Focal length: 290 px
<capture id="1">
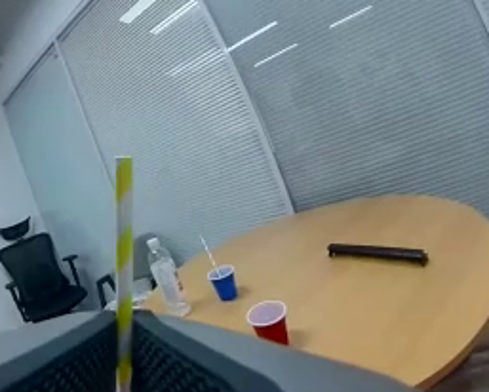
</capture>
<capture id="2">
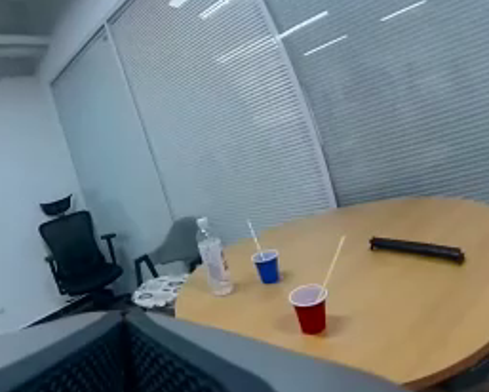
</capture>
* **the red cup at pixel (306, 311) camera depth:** 57cm
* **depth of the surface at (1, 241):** 194cm
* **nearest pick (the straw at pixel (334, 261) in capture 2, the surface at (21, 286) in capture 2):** the straw at pixel (334, 261) in capture 2
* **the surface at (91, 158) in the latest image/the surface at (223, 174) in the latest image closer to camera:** the surface at (223, 174) in the latest image
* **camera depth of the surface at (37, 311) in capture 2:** 214cm
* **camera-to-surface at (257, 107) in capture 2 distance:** 154cm
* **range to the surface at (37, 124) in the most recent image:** 231cm
